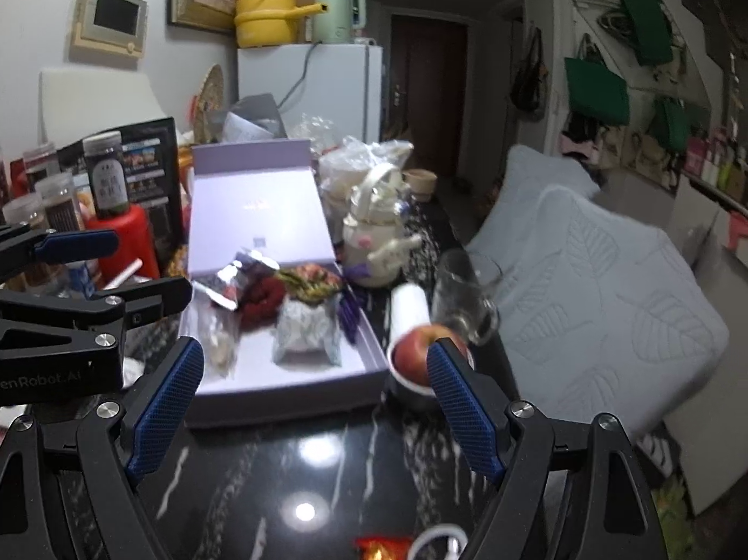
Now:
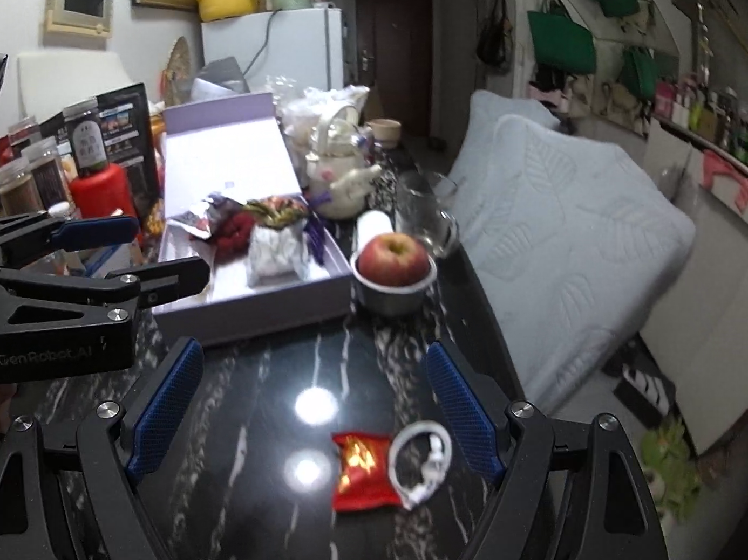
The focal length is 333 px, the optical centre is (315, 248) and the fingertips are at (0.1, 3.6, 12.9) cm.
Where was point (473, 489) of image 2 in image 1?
out of view
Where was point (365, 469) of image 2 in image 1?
out of view
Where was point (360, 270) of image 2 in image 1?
[397, 366]
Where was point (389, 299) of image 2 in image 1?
[423, 399]
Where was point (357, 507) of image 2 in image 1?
out of view
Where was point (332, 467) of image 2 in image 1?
out of view
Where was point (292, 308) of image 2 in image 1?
[320, 394]
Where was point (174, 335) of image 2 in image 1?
[194, 413]
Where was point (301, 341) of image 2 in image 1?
[328, 431]
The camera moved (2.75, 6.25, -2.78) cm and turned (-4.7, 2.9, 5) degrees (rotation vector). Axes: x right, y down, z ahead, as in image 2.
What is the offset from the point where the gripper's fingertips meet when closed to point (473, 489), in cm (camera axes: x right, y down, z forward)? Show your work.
Match in image 1: out of view, so can't triangulate
Estimated depth ~ 19.6 cm
Right of the camera ~ 12.9 cm
Down from the camera ~ 19.7 cm
From the fingertips = (right, down, depth) - fingertips = (12.9, 19.7, 19.6) - (0.1, 3.6, 12.9) = (12.8, 16.1, 6.7) cm
Between the fingers? no
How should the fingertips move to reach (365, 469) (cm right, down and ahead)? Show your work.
Match in image 1: out of view, so can't triangulate
Estimated depth ~ 20.0 cm
Right of the camera ~ 3.6 cm
Down from the camera ~ 16.0 cm
From the fingertips = (right, down, depth) - fingertips = (3.6, 16.0, 20.0) - (0.1, 3.6, 12.9) = (3.5, 12.4, 7.1) cm
Between the fingers? no
